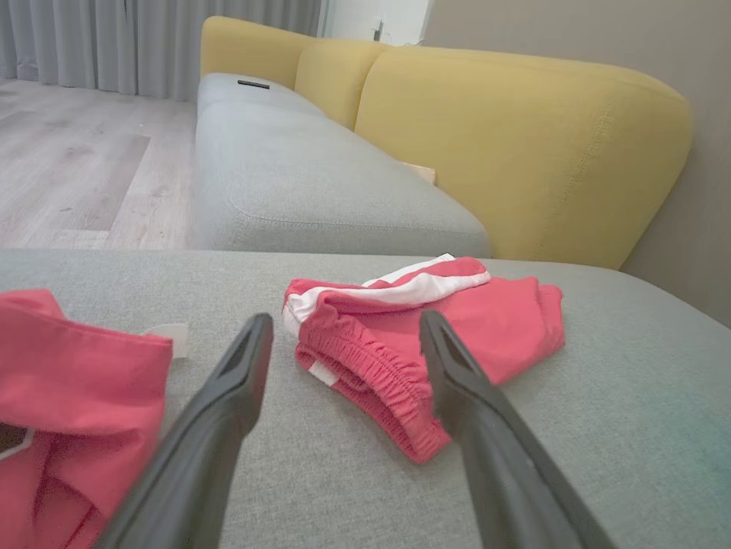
Give the 3D distance separating the spot at pixel x=284, y=247 and the spot at pixel x=74, y=174.
Answer: About 129.5 centimeters.
dist the spot at pixel x=211, y=319 to the spot at pixel x=15, y=367?
Answer: About 15.6 centimeters.
How far does the spot at pixel x=298, y=53 lie from the point of view of this shot?
Answer: About 248.7 centimeters.
What's the range from the camera to the spot at pixel x=74, y=174?
Answer: About 135.9 centimeters.
depth from camera for the spot at pixel x=41, y=104
Answer: About 214.1 centimeters.
please estimate depth for the spot at pixel x=313, y=426
Answer: About 21.2 centimeters.
